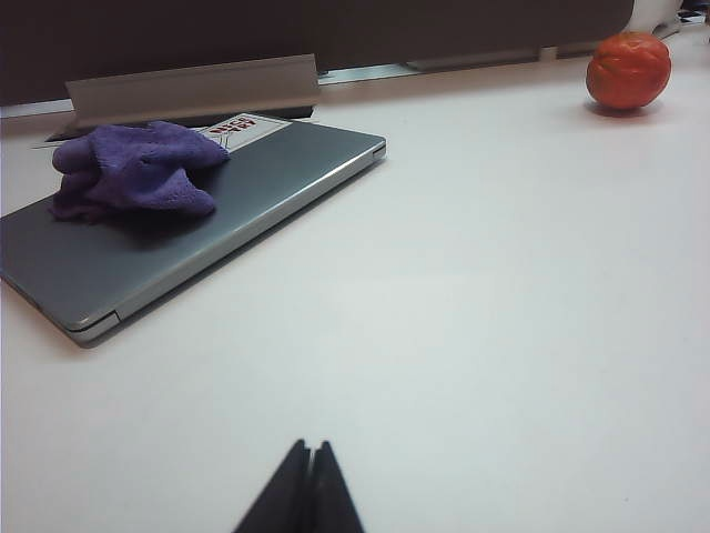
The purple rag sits 14.6in from the camera.
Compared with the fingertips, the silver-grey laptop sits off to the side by 7.5in to the left.
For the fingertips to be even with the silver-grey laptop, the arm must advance 9.3in.
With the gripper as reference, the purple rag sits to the left.
